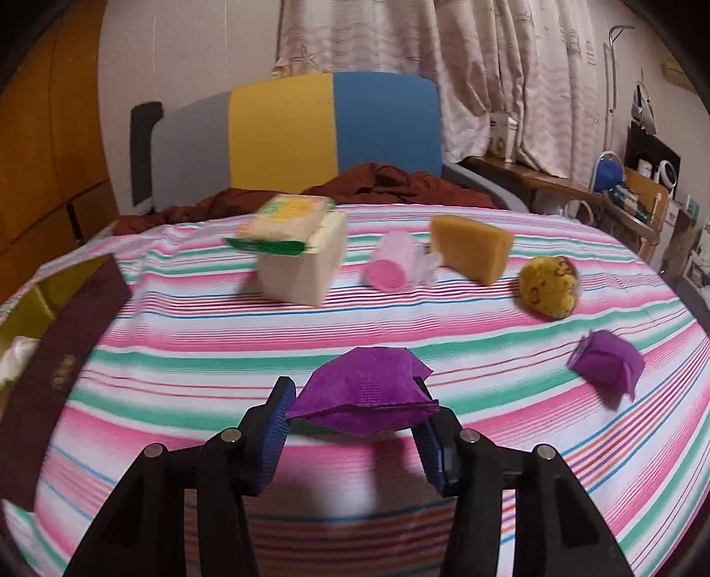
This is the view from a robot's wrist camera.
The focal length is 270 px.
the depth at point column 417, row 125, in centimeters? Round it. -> 77 centimeters
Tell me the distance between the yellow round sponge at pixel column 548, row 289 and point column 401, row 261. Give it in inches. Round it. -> 5 inches
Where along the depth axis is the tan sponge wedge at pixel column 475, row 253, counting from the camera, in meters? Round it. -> 0.23 meters
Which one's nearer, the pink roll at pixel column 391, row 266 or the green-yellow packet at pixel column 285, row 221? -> the green-yellow packet
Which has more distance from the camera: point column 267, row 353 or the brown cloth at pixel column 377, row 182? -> the brown cloth at pixel column 377, row 182
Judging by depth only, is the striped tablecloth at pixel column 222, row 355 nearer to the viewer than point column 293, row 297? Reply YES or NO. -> YES
